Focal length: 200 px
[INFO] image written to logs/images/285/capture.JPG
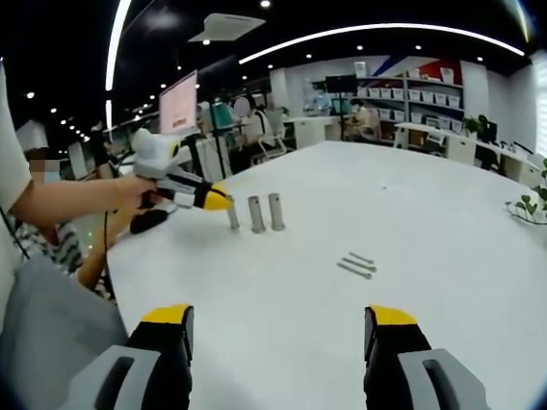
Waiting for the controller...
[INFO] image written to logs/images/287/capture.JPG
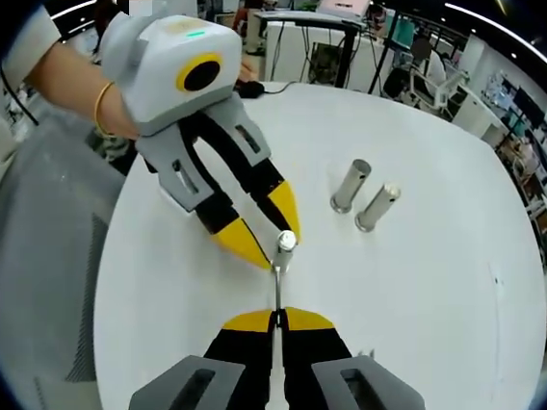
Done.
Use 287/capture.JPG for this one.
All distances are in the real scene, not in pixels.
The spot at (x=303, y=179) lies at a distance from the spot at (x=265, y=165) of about 10 centimeters.
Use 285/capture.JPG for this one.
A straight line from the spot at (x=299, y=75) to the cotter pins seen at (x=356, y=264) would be 663 centimeters long.
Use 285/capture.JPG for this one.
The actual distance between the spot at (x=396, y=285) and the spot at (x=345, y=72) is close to 610 centimeters.
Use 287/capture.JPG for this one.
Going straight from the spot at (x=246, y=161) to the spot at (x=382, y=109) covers 41 centimeters.
